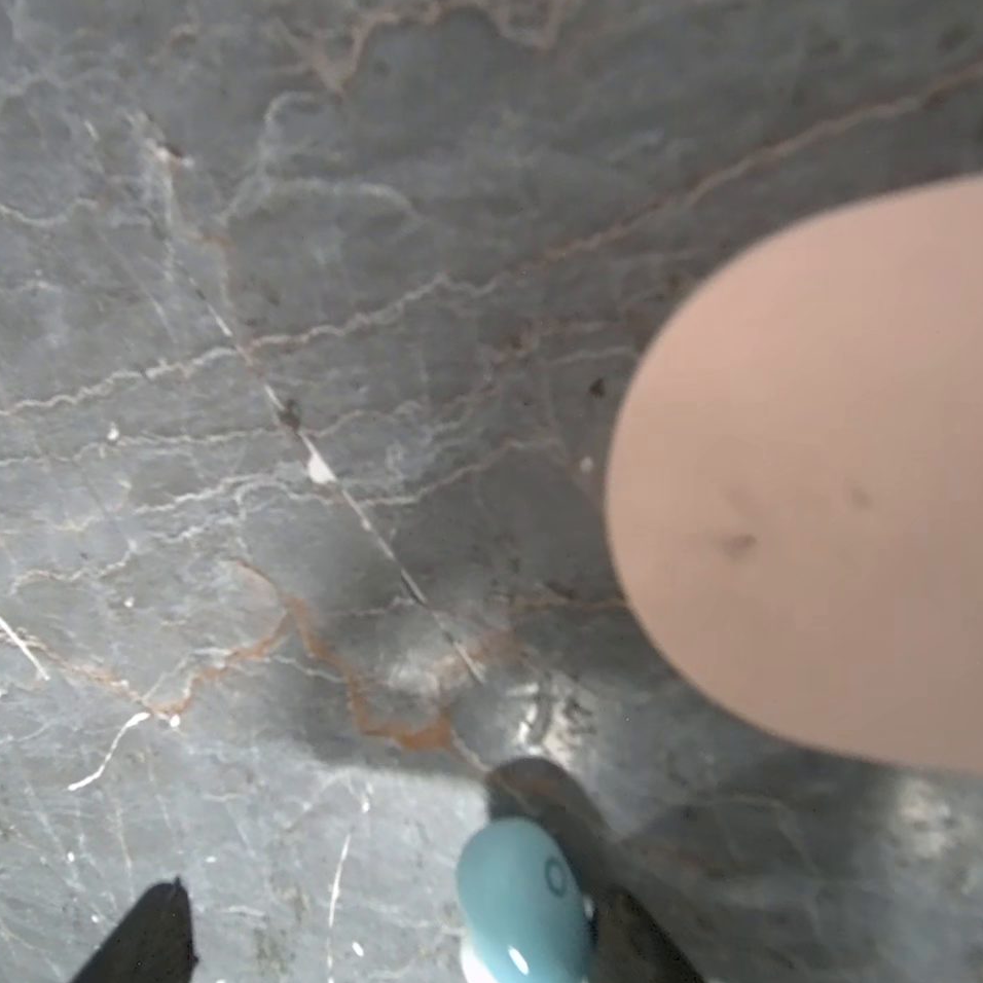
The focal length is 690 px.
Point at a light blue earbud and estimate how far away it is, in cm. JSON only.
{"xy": [526, 946], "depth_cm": 9.0}
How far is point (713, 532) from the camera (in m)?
0.054
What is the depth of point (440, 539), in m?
0.093
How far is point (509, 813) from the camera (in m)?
0.100
